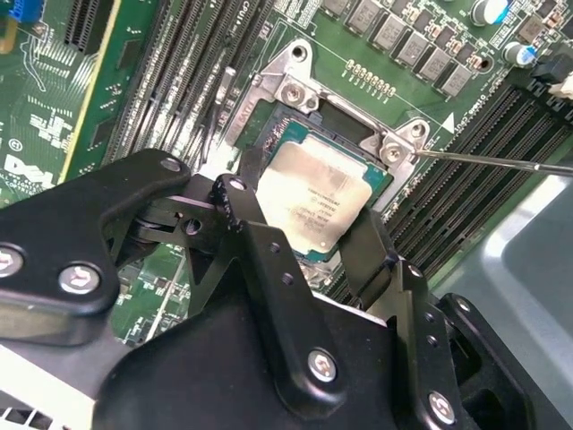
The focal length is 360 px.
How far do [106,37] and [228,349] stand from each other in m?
0.09

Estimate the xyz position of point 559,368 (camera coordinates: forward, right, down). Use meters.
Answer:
(0.120, 0.094, 0.053)

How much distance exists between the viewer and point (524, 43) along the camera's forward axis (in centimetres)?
12.8

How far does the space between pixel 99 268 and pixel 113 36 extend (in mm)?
71

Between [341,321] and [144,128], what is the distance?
10.6 centimetres

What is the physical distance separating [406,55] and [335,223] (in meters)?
0.07

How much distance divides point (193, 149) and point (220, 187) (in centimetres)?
4.3

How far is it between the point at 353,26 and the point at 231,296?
102mm

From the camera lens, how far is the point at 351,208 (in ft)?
0.48

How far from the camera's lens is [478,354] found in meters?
0.10

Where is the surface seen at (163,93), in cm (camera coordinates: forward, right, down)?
(13.4, -4.6, -4.5)

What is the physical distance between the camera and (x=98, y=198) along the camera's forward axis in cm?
7.8

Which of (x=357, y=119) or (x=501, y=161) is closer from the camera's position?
(x=501, y=161)

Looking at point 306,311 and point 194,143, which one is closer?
point 306,311

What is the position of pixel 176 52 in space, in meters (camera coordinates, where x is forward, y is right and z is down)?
(0.127, -0.039, -0.058)

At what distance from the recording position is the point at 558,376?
0.12 m

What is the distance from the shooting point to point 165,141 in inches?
5.62

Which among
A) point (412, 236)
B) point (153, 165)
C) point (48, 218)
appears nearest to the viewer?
point (48, 218)

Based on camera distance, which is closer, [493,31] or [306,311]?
[306,311]

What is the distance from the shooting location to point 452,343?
10.4cm

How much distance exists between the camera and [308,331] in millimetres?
67

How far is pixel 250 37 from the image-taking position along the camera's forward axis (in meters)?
0.13

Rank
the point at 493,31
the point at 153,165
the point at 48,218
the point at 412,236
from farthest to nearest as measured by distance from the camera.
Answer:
the point at 412,236, the point at 493,31, the point at 153,165, the point at 48,218
